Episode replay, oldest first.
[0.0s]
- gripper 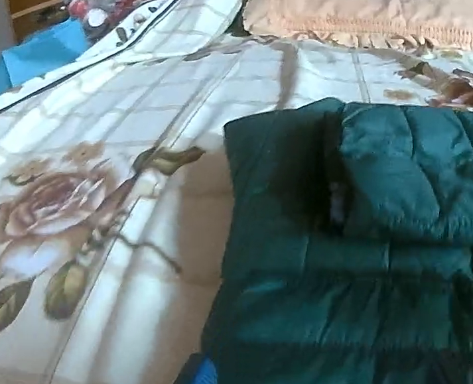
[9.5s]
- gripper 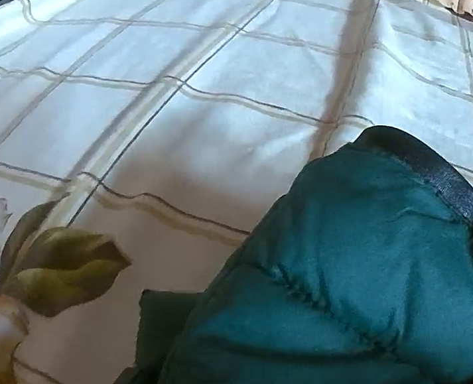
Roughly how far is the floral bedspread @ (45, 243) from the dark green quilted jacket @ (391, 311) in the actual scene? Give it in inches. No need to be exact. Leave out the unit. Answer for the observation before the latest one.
11
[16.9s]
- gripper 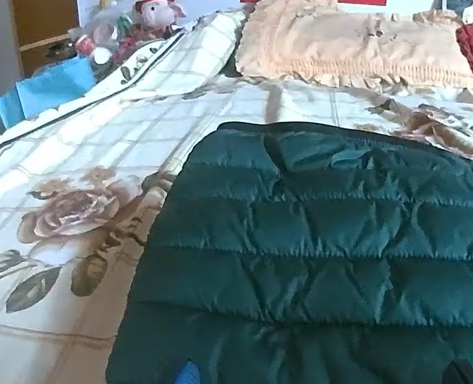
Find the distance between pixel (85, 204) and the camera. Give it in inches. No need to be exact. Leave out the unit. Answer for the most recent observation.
19
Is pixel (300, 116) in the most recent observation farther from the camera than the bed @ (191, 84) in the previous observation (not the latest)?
Yes.
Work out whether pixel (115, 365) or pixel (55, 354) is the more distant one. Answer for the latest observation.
pixel (55, 354)
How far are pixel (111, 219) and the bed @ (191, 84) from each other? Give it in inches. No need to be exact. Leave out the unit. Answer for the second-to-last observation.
5
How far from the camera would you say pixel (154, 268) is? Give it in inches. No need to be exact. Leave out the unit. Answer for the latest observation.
9
